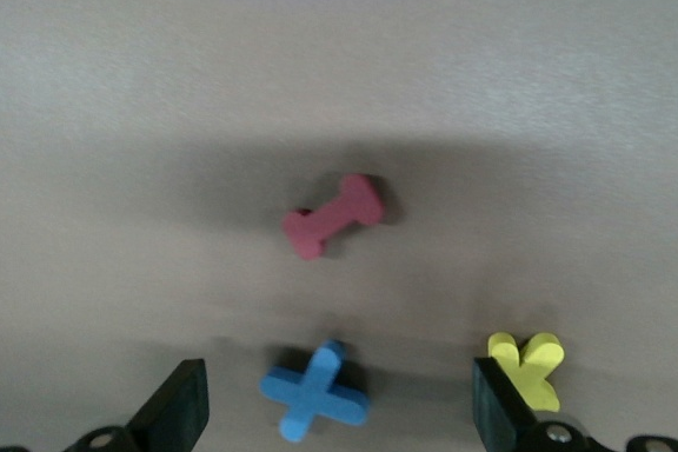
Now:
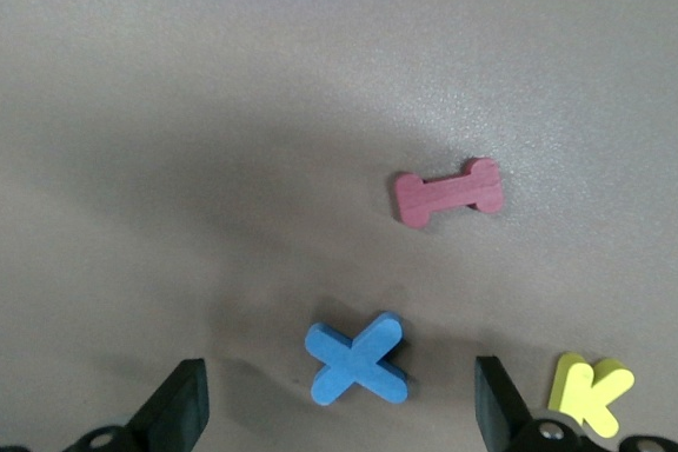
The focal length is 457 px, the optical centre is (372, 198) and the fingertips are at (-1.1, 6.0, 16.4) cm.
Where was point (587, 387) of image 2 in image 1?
[517, 367]
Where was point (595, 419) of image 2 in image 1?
[532, 399]
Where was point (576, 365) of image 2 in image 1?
[499, 345]
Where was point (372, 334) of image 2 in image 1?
[314, 367]
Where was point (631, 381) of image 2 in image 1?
[561, 355]
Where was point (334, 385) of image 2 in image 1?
[299, 421]
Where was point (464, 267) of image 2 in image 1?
[379, 279]
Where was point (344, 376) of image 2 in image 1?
[304, 411]
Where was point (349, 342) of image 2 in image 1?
[297, 379]
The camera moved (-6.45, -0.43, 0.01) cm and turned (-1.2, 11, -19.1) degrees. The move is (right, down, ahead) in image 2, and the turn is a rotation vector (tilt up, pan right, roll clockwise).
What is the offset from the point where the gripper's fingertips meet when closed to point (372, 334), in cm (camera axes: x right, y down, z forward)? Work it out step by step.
In image 1: (314, 367)
Lens distortion: small
Without the rotation = (314, 367) rotated by (1.2, -11, 19.1) degrees = (169, 321)
Shift in x = 169 − 372 = -203 px
Pixels from centre = 169 − 372 = -203 px
Depth = (focal length × move right − pixels from centre × move ahead) / shift = (457 × (-6.45) − (-203) × 0.01) / (-203) = (-2947.65 − (-2.03)) / (-203) = -2945.62 / (-203) = 14.5 cm
Right of the camera = (x − centre x) × depth / focal length = (372 − 372) × 14.5 / 457 = 0.0 cm
Down from the camera = (y − centre y) × depth / focal length = (334 − 198) × 14.5 / 457 = 4.3 cm
Offset = (right, down, depth) − fingertips = (0.0, 4.3, 14.5) − (-1.1, 6.0, 16.4) = (1.1, -1.7, -1.9) cm
Between the fingers? no
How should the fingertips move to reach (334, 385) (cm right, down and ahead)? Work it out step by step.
In image 1: (299, 421)
Lens distortion: small
Without the rotation = (299, 421) rotated by (1.2, -11, 19.1) degrees = (134, 371)
Shift in x = 134 − 334 = -200 px
Pixels from centre = 134 − 372 = -238 px
Depth = (focal length × move right − pixels from centre × move ahead) / shift = (457 × (-6.45) − (-238) × 0.01) / (-200) = (-2947.65 − (-2.38)) / (-200) = -2945.27 / (-200) = 14.7 cm
Right of the camera = (x − centre x) × depth / focal length = (334 − 372) × 14.7 / 457 = -1.2 cm
Down from the camera = (y − centre y) × depth / focal length = (385 − 198) × 14.7 / 457 = 6.0 cm
Offset = (right, down, depth) − fingertips = (-1.2, 6.0, 14.7) − (-1.1, 6.0, 16.4) = (-0.1, 0.0, -1.7) cm
Between the fingers? yes
